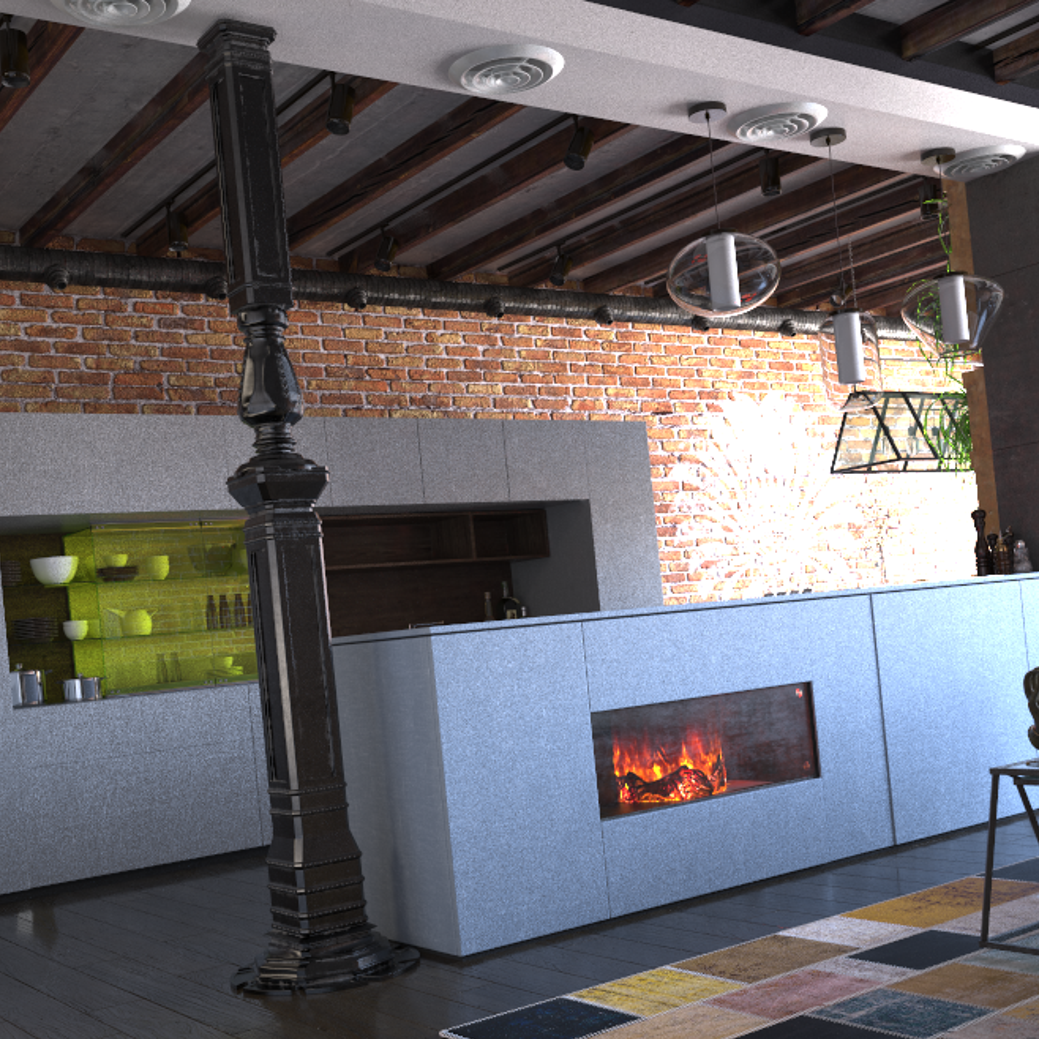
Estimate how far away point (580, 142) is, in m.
5.175
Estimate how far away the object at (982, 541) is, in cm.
545.5
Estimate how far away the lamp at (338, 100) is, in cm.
463.8
